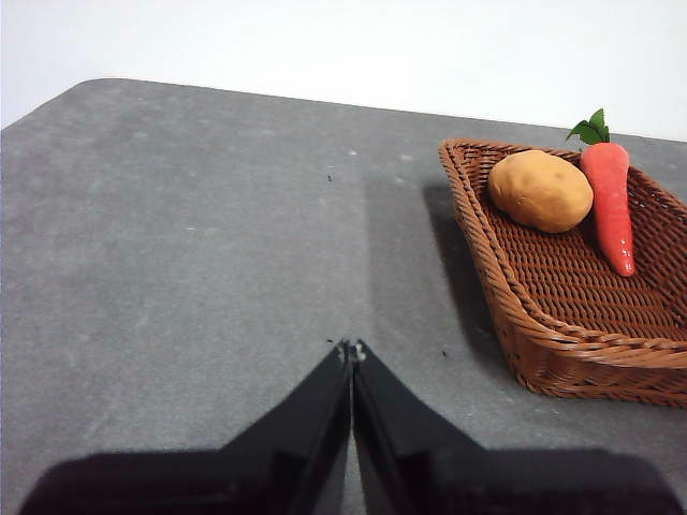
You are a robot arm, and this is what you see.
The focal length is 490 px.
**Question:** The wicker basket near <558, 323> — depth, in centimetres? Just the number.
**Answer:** 24.1

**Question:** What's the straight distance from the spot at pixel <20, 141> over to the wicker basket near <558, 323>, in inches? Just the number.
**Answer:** 20.5

